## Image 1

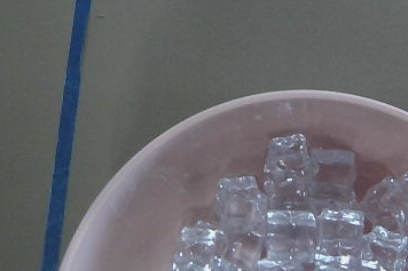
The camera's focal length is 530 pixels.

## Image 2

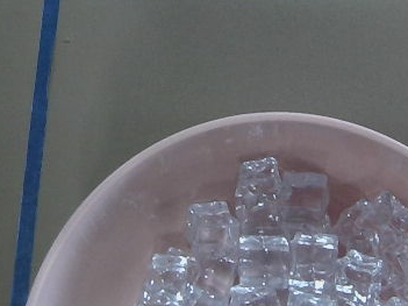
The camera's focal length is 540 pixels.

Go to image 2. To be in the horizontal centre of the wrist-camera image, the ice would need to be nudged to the left.
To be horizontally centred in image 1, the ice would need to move left.
